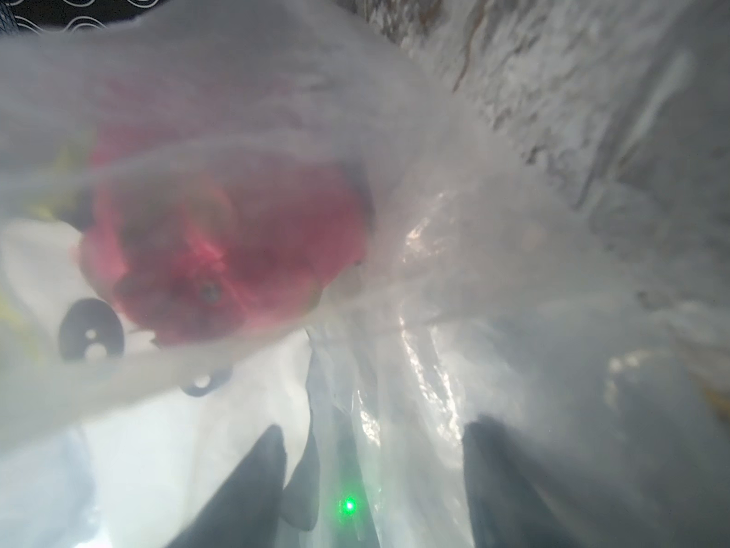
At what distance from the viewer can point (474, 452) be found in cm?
8.4

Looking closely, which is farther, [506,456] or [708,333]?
[506,456]

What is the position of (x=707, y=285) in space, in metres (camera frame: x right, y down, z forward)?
(0.047, 0.002, 0.040)

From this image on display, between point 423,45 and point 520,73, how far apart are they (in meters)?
0.037

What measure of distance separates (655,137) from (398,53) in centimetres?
8.0

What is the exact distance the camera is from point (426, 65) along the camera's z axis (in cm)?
8.6

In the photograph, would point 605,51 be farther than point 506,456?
No

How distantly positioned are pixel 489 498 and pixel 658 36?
89mm

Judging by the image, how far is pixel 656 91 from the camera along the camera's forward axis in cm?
4.0

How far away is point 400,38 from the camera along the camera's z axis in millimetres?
96

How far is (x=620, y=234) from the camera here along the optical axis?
4.9 cm

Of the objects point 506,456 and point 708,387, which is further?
point 506,456

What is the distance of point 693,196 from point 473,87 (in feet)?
0.160

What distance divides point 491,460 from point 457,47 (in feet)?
0.313

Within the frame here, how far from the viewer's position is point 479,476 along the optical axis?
0.267 ft

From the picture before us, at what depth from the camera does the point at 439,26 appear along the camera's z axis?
3.05 inches

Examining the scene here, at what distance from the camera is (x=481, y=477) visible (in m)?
0.080

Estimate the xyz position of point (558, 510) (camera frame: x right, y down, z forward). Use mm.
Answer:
(41, 47, 64)

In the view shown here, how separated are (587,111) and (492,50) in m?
0.026

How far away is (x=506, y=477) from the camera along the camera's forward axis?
0.071 metres

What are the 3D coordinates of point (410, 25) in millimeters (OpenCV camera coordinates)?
(13, -68, 89)
